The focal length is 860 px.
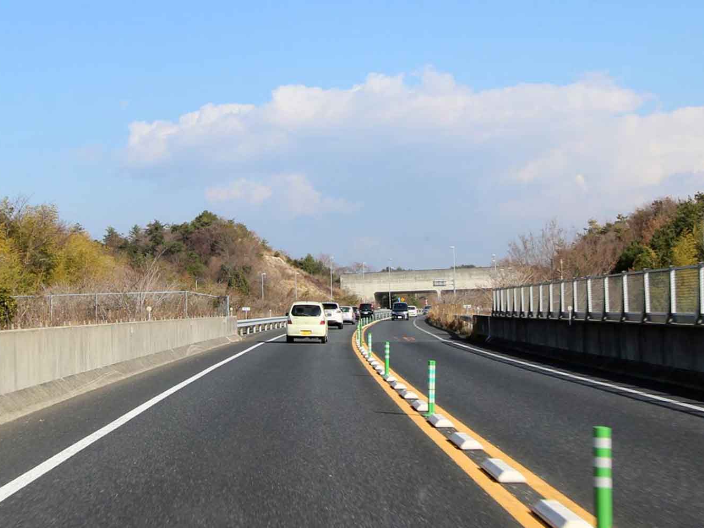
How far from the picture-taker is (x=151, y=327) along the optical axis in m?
22.6

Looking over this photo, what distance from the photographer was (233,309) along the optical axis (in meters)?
60.2

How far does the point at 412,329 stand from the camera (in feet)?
192

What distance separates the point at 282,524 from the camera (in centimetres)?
615

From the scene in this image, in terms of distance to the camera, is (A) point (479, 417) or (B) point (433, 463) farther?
(A) point (479, 417)

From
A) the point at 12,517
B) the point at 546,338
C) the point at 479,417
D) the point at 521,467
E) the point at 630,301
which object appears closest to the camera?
the point at 12,517

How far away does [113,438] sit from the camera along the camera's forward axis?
10.2m

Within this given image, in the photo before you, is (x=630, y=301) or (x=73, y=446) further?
(x=630, y=301)

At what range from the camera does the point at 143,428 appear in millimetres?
11030

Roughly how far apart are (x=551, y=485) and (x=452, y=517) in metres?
1.50

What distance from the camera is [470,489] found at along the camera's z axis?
7.24 m

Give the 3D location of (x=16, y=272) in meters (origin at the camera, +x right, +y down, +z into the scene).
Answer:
(-18.39, 0.45, 46.79)

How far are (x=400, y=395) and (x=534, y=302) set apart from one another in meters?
16.4

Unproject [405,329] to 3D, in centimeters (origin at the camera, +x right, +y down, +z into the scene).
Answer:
(366, 443, 5812)

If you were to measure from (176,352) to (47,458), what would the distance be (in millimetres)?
16539

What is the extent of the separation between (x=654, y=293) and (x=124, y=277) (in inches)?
1278

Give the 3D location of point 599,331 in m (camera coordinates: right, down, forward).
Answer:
(6.18, 1.70, 21.45)

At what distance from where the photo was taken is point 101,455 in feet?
29.7

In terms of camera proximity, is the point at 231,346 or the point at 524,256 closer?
the point at 231,346

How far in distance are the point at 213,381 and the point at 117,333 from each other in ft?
8.91

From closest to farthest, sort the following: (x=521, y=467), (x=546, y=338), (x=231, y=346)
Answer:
(x=521, y=467) < (x=546, y=338) < (x=231, y=346)

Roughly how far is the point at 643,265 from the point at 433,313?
62.1ft

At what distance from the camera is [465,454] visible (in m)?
8.95
